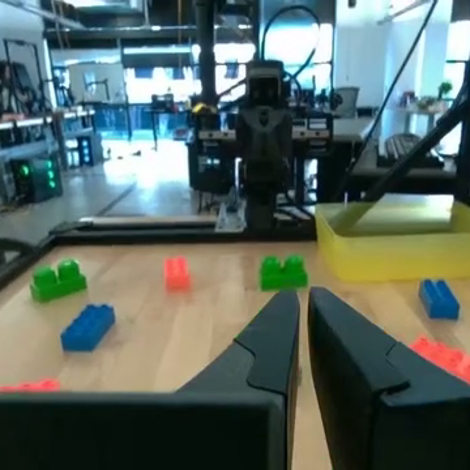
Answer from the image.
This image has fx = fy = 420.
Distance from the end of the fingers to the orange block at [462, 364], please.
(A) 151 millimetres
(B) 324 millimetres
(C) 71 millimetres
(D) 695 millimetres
B
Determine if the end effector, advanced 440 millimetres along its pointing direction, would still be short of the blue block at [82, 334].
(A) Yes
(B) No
B
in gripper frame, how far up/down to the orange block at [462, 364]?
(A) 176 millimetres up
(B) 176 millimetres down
B
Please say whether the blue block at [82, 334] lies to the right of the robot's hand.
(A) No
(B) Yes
A
